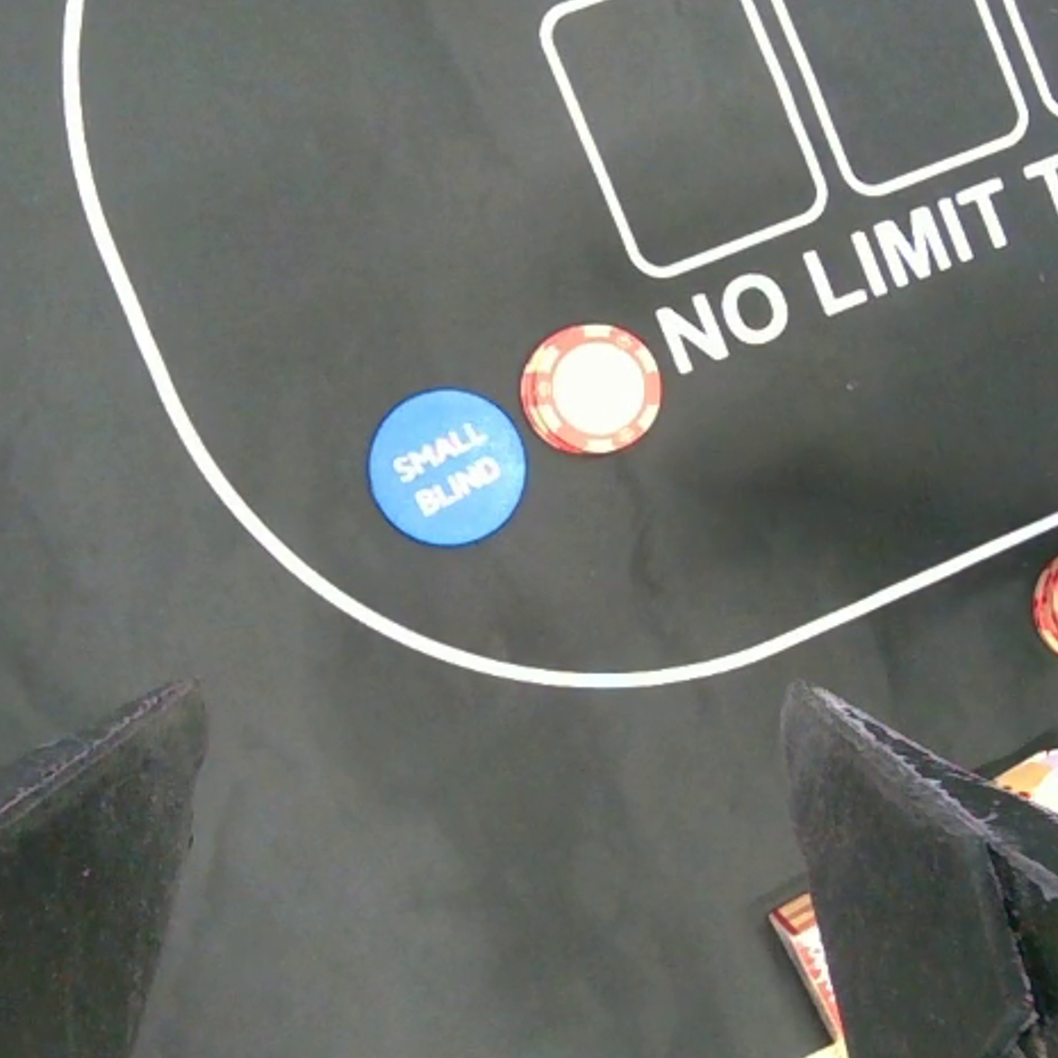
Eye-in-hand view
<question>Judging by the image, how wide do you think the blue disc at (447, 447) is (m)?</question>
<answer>Approx. 0.048 m.</answer>
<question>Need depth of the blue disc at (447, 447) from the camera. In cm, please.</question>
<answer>Approx. 30.4 cm.</answer>
